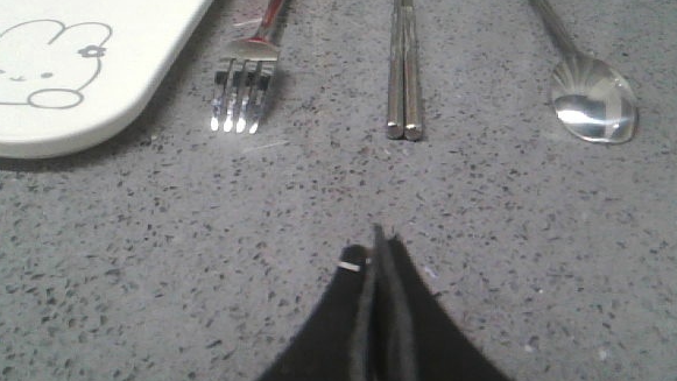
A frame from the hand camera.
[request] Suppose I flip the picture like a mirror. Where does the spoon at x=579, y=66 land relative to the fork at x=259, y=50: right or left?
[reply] left
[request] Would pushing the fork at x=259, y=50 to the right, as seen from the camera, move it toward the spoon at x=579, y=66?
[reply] yes
